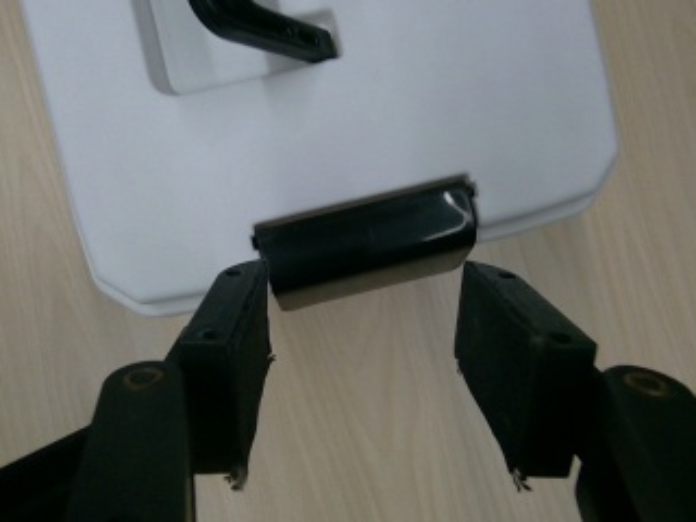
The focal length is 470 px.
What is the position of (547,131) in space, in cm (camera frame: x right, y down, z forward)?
(6.3, -4.1, 15.4)

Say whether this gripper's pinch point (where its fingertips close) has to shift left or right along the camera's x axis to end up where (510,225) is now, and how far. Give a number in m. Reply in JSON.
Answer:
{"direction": "right", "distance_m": 0.051}

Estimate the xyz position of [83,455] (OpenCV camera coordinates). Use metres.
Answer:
(-0.030, 0.022, 0.051)

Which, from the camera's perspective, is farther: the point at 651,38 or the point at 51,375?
the point at 651,38

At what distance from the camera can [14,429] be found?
10.64 inches

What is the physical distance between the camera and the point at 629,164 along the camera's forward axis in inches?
12.37

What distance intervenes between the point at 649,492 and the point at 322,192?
111 mm

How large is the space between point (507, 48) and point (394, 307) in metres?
0.175

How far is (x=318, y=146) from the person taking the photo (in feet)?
0.480

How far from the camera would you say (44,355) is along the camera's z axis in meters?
0.272

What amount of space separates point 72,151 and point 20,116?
7.14 inches

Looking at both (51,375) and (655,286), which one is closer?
(51,375)

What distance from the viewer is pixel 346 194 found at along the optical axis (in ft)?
0.483

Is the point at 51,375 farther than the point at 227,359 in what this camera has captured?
Yes

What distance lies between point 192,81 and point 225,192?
3.7 centimetres

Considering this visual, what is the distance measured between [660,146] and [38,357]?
0.412 m

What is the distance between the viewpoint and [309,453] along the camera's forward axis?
29.1cm

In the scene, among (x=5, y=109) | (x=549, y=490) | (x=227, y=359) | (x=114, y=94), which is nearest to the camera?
(x=227, y=359)

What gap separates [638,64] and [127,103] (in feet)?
1.042

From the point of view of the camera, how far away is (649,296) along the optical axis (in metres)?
0.316

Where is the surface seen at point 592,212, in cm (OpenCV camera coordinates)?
(15.5, -3.1, 31.1)

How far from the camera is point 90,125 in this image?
0.456 feet

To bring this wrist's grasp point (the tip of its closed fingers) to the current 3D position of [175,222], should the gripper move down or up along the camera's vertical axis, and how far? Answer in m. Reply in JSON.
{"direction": "up", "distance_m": 0.018}

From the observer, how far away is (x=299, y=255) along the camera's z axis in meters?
0.144

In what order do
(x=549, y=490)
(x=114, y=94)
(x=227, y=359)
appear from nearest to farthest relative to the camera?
(x=227, y=359) → (x=114, y=94) → (x=549, y=490)

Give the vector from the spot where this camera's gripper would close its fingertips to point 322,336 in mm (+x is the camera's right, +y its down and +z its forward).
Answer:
(-17, 40, 179)

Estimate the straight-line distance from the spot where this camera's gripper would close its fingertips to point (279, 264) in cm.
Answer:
3.9
